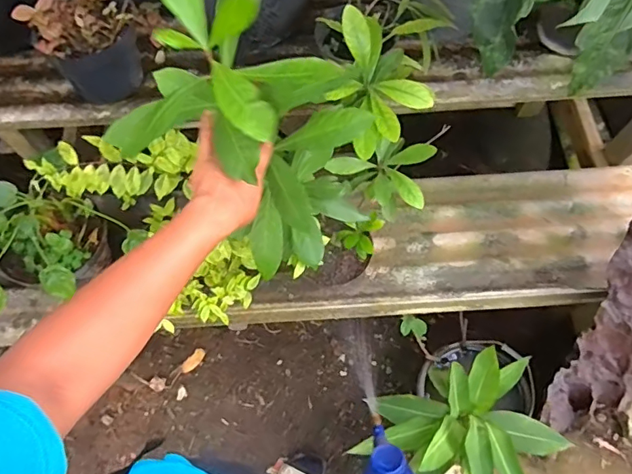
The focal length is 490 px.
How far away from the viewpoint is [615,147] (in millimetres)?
1280

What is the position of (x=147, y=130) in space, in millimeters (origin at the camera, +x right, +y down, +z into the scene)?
(-196, -122, 575)

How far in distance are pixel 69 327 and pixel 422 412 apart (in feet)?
2.802

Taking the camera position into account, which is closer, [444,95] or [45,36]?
[45,36]

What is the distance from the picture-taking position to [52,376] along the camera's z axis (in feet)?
1.290

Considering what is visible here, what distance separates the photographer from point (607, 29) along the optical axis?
812 mm

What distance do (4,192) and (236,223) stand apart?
562 millimetres

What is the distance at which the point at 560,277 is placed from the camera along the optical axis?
3.783ft

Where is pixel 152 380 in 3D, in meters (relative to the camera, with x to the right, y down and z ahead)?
(-0.499, 0.440, 1.478)

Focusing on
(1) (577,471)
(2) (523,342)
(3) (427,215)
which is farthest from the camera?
(2) (523,342)

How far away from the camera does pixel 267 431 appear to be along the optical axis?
1409 mm

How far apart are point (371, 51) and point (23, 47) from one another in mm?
763

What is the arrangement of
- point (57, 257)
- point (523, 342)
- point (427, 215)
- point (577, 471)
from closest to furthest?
point (57, 257) < point (427, 215) < point (577, 471) < point (523, 342)

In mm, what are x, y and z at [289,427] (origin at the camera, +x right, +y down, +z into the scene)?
(-78, 558, 1411)

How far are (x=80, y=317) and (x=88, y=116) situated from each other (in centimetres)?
65.9

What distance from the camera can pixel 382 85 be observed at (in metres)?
0.779

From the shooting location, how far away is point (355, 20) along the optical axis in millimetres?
745

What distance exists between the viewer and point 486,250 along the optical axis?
1150 mm

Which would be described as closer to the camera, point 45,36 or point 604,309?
point 45,36

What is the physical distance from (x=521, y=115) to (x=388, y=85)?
1.243 m

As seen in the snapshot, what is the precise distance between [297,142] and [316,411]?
3.235 feet

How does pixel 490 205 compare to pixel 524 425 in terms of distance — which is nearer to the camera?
pixel 524 425

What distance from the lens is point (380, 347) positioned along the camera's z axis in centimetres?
149.4
